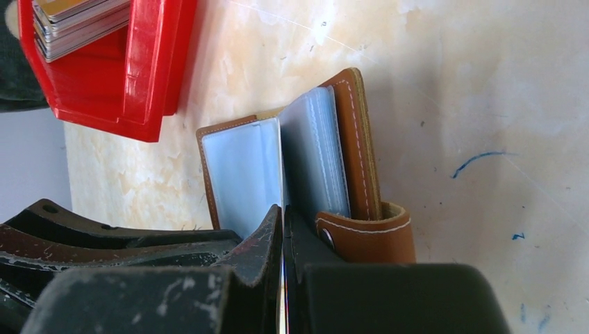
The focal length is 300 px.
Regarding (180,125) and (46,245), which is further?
(180,125)

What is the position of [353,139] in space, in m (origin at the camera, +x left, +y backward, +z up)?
(-0.020, -0.102, 0.010)

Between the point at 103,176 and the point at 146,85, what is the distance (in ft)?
0.942

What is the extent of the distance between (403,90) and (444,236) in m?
0.058

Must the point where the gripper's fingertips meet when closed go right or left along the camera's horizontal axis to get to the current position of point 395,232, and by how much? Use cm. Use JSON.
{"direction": "right", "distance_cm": 3.3}

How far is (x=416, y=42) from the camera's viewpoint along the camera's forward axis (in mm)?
113

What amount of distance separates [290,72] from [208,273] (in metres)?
0.139

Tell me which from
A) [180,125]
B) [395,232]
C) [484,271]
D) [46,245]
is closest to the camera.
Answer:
[395,232]

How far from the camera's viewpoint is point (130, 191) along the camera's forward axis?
35.0 centimetres

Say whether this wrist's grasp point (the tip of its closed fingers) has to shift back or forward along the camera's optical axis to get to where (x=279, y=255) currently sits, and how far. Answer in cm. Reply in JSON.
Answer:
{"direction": "back", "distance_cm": 5.0}

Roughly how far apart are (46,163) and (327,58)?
2.229 feet

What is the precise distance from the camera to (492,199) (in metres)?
0.102

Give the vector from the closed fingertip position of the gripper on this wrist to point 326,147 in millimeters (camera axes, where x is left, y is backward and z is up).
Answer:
(-15, 43, 28)

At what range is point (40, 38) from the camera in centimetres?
24.6

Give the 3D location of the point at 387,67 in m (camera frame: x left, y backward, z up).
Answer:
(-0.038, -0.122, 0.041)

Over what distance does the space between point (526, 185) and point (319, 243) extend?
69mm

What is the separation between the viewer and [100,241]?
173 millimetres

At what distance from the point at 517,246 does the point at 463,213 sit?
0.019 m

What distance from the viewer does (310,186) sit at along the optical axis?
0.390 ft

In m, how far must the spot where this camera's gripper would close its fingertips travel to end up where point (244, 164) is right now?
0.041

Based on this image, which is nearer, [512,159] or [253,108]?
[512,159]

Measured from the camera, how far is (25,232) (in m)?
0.161

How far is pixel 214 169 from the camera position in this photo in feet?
0.628

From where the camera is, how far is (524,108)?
9.3cm

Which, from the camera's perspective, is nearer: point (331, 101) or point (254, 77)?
point (331, 101)

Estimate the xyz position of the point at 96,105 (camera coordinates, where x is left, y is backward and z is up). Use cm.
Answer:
(14.7, -22.0, 4.7)

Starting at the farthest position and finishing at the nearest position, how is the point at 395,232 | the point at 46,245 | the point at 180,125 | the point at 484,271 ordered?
the point at 180,125
the point at 46,245
the point at 484,271
the point at 395,232
